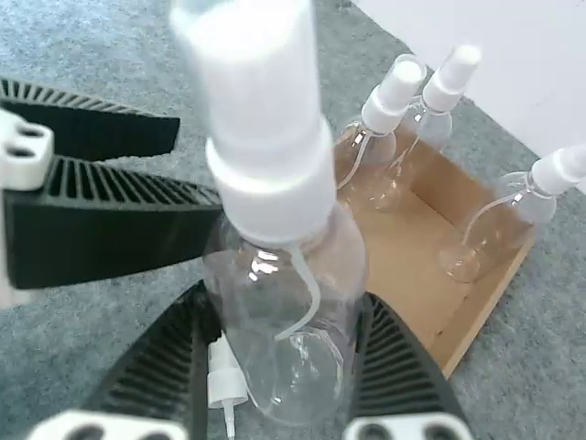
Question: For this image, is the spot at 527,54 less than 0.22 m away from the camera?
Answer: no

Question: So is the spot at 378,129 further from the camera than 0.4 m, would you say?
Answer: no

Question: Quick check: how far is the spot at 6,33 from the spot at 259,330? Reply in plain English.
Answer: Straight-line distance, the spot at 6,33 to the spot at 259,330: 0.415 m.

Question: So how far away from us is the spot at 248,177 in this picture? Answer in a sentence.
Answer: Judging by eye, the spot at 248,177 is 0.068 m from the camera.

